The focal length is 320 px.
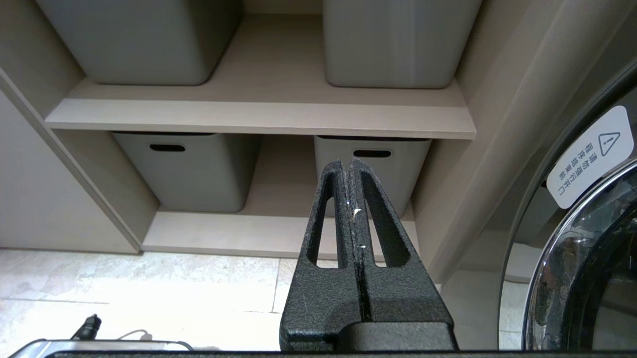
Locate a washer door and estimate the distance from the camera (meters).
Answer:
(587, 248), 0.287 meters

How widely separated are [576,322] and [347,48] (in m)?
0.468

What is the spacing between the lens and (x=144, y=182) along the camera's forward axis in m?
0.825

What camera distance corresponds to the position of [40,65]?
1.732 feet

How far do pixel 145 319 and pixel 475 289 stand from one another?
0.719 metres

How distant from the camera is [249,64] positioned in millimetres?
649

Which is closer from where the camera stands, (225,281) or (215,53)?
(215,53)

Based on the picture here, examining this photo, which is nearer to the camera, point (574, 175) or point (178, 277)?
point (574, 175)

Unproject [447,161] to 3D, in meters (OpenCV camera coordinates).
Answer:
(0.254, -0.039, 0.635)

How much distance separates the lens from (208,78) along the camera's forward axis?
606mm

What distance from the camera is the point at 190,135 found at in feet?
2.199

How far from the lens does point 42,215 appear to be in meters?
0.727

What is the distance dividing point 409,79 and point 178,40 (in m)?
0.399

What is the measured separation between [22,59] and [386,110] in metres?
0.591

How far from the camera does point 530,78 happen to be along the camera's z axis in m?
0.380

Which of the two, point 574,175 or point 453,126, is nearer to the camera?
point 574,175

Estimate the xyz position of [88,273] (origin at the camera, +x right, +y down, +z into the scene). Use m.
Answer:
(-0.599, 0.239, 0.821)

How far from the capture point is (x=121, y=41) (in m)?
0.530
